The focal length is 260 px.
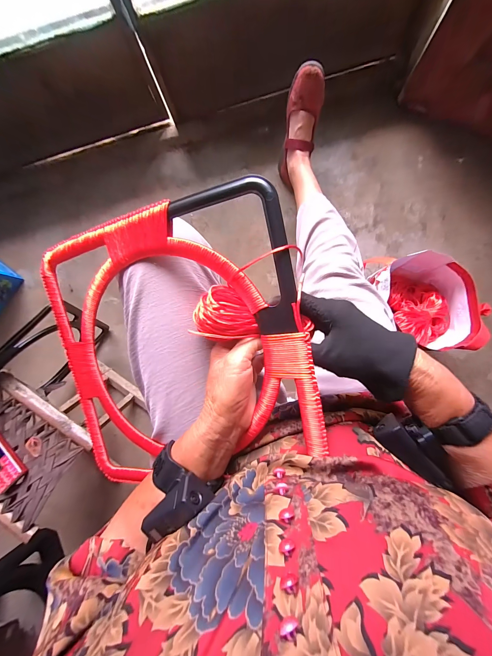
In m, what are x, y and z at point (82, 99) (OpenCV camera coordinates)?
(-0.442, -0.620, 0.737)

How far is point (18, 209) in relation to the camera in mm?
878

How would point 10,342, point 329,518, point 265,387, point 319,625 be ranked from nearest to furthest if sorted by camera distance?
point 319,625 < point 329,518 < point 265,387 < point 10,342

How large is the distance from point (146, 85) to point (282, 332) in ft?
2.81

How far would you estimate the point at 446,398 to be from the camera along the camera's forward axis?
0.24 m

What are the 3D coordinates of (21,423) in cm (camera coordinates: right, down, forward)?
(-45.0, 19.4, 53.0)

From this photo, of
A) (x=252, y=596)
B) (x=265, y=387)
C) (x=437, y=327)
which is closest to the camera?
(x=252, y=596)

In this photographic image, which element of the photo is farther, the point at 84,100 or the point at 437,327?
the point at 84,100

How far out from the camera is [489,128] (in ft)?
2.36

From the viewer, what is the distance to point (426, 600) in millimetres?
137

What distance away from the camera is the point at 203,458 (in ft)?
0.84

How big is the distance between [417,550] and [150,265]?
1.097 feet

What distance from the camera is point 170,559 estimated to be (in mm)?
179

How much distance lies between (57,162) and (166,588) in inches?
43.69

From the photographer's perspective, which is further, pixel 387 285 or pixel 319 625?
pixel 387 285

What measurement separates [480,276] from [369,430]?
725 millimetres

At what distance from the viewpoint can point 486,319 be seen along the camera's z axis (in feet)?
2.41

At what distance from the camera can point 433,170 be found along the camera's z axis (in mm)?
766

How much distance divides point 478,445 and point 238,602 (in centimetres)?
24.1

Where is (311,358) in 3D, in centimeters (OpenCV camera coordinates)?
(6.5, 3.1, 25.7)

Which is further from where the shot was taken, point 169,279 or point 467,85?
point 467,85

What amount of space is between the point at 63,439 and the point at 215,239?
640 mm

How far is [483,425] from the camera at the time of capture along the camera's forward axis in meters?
0.23
